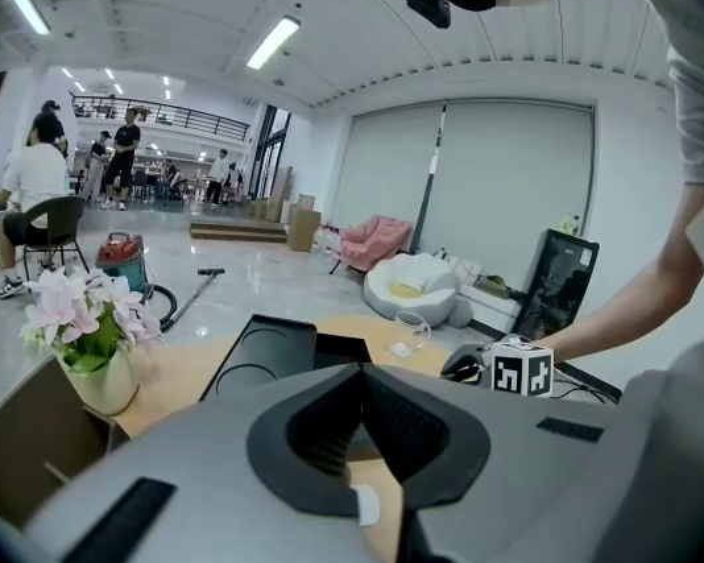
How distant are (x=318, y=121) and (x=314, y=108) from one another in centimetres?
33.5

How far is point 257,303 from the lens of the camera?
56.50 inches

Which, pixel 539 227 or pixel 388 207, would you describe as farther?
pixel 388 207

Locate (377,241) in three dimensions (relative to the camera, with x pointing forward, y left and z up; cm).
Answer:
(216.2, -28.4, 43.8)

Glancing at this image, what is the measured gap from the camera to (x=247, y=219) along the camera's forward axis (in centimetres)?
361.9

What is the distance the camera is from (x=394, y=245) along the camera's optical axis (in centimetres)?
227.1

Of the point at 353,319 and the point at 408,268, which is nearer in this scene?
the point at 353,319

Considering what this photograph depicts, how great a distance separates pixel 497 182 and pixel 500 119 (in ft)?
2.574

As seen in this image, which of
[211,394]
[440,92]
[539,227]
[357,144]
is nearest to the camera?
[211,394]

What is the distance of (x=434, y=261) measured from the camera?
1968mm

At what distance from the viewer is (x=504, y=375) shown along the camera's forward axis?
0.703 ft

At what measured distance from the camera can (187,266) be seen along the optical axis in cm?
165.2

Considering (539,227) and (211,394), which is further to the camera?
(539,227)

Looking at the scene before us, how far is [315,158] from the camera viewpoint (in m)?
3.412

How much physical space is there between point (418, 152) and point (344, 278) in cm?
194.4

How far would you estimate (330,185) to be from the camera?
3.232 meters

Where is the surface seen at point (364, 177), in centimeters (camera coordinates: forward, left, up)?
(290.6, -19.3, 165.1)

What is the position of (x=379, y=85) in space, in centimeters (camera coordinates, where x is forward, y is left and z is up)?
(215.3, -38.5, 289.9)

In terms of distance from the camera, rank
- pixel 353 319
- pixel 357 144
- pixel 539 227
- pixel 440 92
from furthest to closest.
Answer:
pixel 357 144
pixel 440 92
pixel 539 227
pixel 353 319

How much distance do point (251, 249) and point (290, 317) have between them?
1.827 m

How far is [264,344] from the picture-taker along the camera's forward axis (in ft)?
1.082

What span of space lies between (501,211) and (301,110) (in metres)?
4.003

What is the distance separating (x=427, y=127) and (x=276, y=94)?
284.3 cm
